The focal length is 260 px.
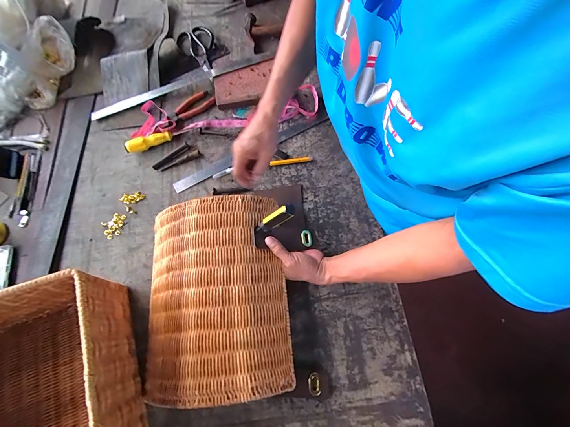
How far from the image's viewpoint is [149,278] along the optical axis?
0.521m

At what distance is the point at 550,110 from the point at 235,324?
1.364ft

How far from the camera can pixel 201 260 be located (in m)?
0.440

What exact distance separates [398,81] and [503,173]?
0.382 ft

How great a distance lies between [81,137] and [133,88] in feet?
0.579

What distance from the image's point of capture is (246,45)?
74.5 cm

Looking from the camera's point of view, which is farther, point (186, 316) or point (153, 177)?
point (153, 177)

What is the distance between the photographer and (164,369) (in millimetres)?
411

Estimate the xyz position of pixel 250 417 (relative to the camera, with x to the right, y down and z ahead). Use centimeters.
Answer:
(-5.7, 34.3, 44.3)

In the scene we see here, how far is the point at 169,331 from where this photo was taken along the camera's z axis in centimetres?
42.5

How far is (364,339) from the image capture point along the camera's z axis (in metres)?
0.475

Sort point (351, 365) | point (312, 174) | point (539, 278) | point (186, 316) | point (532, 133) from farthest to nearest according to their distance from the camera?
point (312, 174), point (351, 365), point (186, 316), point (539, 278), point (532, 133)

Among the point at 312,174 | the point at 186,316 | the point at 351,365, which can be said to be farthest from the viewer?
the point at 312,174

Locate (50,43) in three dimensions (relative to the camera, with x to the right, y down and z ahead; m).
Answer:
(-0.644, -0.466, 0.723)

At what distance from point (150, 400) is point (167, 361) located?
0.067m

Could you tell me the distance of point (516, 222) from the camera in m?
0.222

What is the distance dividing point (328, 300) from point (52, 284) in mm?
436

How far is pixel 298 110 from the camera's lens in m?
0.641

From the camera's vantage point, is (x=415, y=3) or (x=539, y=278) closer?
(x=415, y=3)

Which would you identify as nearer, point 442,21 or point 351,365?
point 442,21

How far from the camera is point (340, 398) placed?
0.445 m

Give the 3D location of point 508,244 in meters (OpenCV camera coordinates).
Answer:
(0.205, 0.028, 0.242)

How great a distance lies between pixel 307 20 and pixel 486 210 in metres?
0.392
